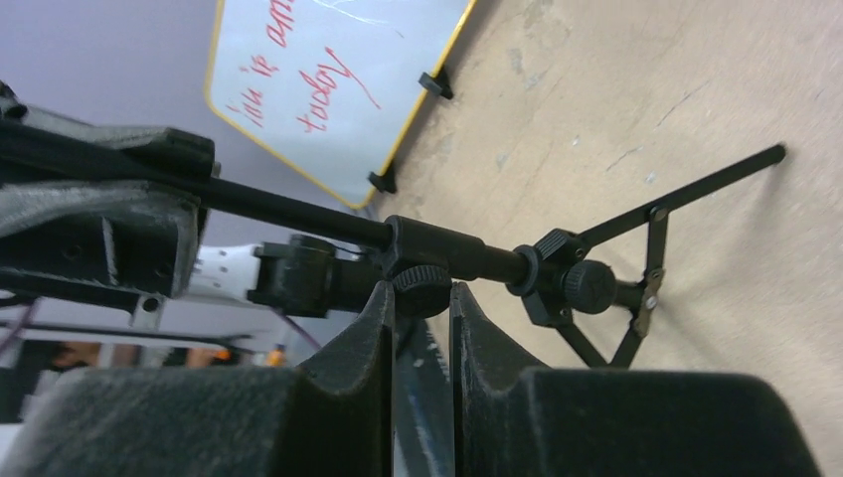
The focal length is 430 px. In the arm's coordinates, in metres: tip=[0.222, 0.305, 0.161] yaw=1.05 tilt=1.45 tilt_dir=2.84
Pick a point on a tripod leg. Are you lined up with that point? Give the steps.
Tripod leg: at (767, 158)
Spot straight below the gripper: (563, 313)
Gap right in the picture ≈ 0.062 m
Gap up in the picture ≈ 0.065 m
Picture right, in the arm's axes = (cos(yaw), sin(yaw)) = (cos(1.05), sin(1.05)) = (0.498, 0.867)
Picture up, in the arm's axes = (-sin(yaw), cos(yaw)) = (-0.867, 0.498)
Move = gap right × picture right + gap up × picture up = 0.062 × (0.498, 0.867) + 0.065 × (-0.867, 0.498) = (-0.025, 0.086) m
Goal = tip + move = (0.222, 0.305) + (-0.025, 0.086) = (0.197, 0.391) m
Length of the move = √((-0.025)² + 0.086²) = 0.090 m
Lined up (within 0.02 m)? 0.090 ≥ 0.02, so no
